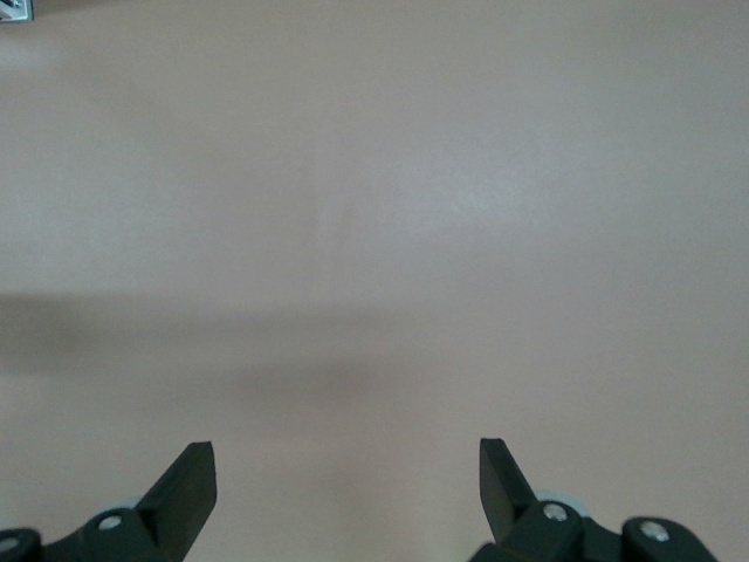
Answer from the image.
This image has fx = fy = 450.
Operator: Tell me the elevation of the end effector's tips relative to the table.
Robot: Around 19.9 inches
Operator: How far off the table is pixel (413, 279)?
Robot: Around 0.0 inches
